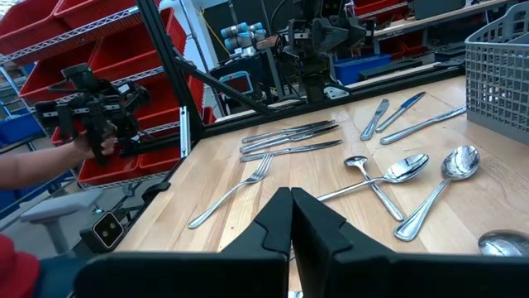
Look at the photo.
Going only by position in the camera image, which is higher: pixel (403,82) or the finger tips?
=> pixel (403,82)
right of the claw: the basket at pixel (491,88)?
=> yes
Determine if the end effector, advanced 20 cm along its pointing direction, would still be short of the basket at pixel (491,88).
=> yes
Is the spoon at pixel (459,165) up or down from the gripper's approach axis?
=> down
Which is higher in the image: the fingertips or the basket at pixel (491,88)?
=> the basket at pixel (491,88)
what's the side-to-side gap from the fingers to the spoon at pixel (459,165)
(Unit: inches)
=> 9.2 in to the right
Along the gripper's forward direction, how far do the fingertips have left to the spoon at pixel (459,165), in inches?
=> around 8.3 in
